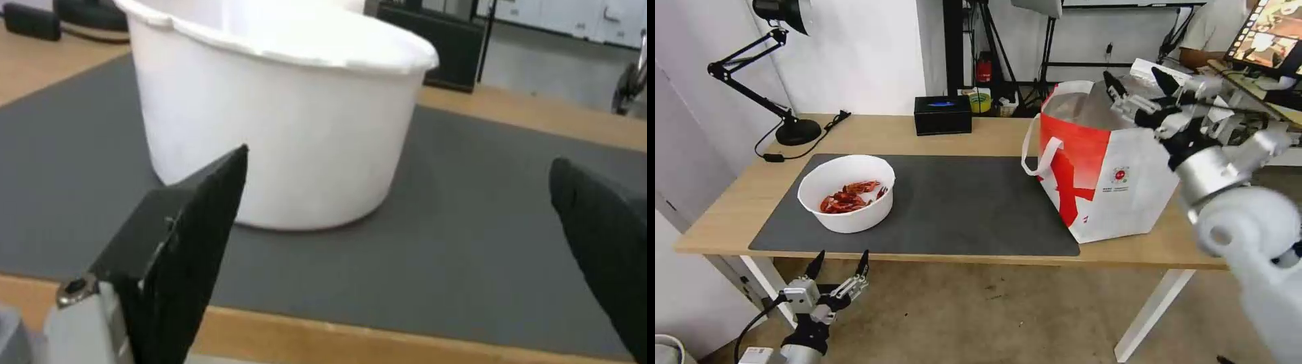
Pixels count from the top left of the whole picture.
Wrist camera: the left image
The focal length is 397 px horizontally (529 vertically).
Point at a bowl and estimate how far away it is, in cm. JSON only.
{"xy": [278, 100], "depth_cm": 22.2}
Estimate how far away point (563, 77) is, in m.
3.153
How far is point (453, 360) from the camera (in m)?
0.228
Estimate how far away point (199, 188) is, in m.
0.101
